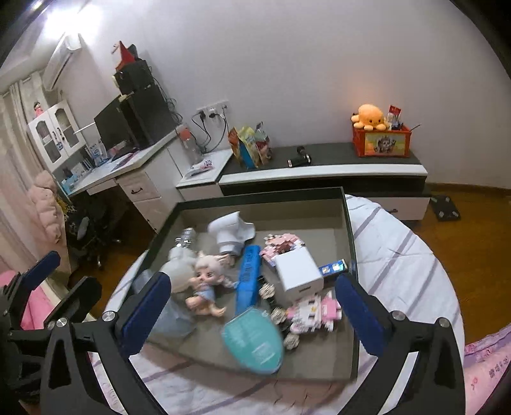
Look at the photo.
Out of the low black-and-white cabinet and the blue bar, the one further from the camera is the low black-and-white cabinet.
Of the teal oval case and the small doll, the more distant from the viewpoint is the small doll.
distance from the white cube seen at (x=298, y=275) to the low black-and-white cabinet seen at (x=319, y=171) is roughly 82.6 cm
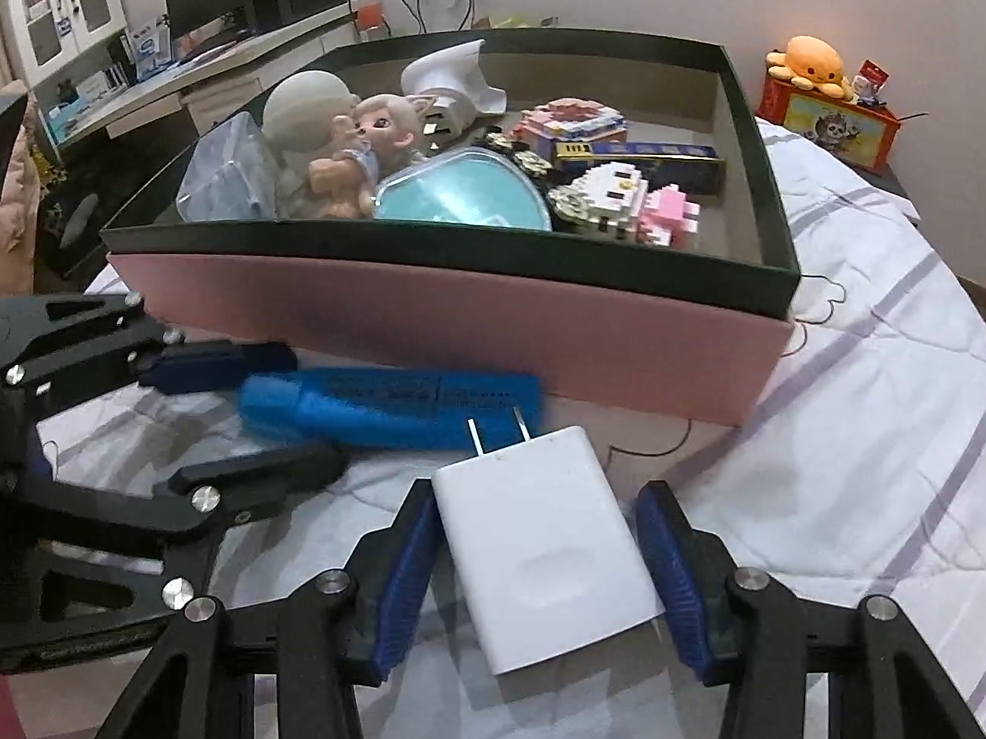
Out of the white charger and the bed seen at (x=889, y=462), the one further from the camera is the bed.
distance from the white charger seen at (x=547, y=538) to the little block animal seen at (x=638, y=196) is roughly 12.6 cm
